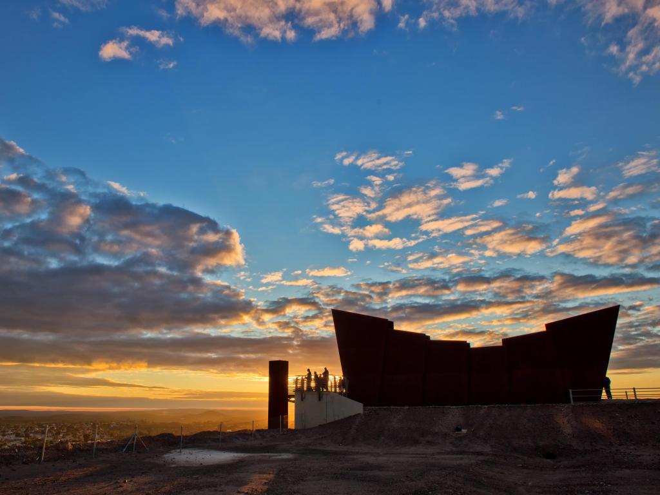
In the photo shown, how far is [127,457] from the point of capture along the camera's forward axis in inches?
1049

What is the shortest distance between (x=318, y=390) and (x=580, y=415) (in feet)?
65.2

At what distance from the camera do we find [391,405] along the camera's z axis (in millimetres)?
39938

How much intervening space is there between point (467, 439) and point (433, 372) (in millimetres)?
8596

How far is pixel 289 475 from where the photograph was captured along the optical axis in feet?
65.8

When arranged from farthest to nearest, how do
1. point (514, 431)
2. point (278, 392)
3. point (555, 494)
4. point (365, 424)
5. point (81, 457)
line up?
point (278, 392), point (365, 424), point (514, 431), point (81, 457), point (555, 494)

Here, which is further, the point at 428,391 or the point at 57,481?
the point at 428,391

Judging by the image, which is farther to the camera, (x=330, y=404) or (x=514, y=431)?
(x=330, y=404)

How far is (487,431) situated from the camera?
31781 mm

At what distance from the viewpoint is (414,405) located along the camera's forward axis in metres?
39.2

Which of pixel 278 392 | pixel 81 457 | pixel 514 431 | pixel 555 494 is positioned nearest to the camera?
pixel 555 494

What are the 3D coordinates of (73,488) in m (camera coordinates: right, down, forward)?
(-9.21, 8.65, 17.64)

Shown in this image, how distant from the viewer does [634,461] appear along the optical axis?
77.9 ft

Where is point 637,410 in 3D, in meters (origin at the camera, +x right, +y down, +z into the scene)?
(19.35, 10.23, 30.86)

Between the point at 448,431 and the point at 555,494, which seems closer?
the point at 555,494

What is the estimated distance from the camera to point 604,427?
29.4 meters

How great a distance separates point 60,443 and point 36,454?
2.42m

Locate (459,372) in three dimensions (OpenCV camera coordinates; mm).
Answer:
(10235, 9878, 38875)

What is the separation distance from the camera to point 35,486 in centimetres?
1786

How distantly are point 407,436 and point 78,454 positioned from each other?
1996cm

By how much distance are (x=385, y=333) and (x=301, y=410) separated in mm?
9956

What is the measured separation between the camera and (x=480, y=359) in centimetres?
3859

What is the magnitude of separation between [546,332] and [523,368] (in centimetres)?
325
